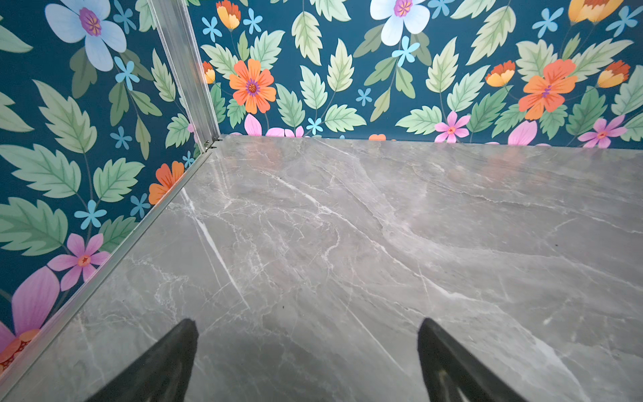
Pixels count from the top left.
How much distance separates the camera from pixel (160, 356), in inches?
2.5 in
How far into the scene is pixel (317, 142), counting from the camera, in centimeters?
40.8 cm
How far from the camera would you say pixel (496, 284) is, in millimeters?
202 mm
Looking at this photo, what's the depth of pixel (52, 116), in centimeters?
23.5 cm
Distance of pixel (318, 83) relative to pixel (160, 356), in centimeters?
41.8 cm
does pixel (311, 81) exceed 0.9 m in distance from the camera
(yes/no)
No
